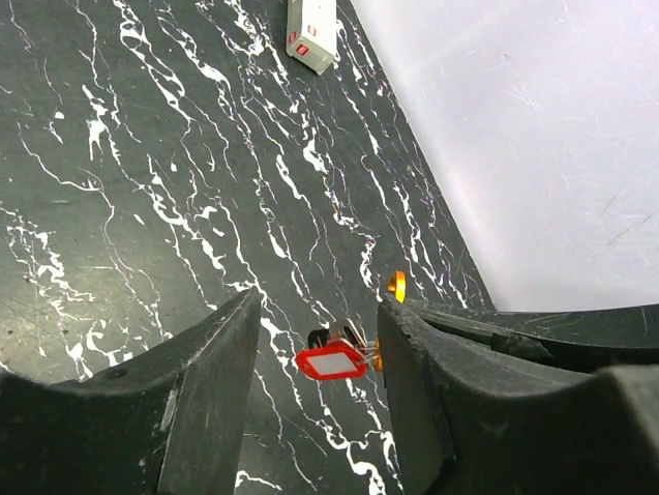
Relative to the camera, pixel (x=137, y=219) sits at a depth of 31.8 centimetres.
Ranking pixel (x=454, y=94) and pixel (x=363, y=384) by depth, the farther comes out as pixel (x=454, y=94).
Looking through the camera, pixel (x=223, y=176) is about 38.4 centimetres away.
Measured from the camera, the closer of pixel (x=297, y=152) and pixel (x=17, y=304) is pixel (x=17, y=304).
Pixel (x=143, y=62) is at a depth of 35.8 centimetres.
